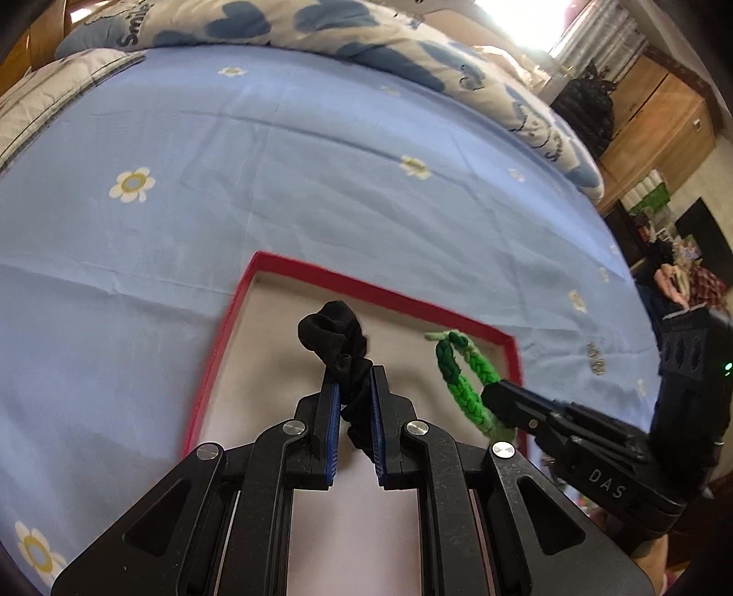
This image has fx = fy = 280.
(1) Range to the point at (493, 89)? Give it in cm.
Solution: Its depth is about 56.4 cm.
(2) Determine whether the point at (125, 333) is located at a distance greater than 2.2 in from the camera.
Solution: yes
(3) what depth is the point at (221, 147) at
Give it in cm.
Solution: Depth: 23.1 cm.
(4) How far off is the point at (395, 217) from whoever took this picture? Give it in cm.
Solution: Looks like 26.6 cm.
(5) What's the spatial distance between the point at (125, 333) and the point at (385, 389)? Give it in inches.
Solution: The distance is about 6.1 in.
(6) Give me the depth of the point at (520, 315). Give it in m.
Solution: Close to 0.270 m.
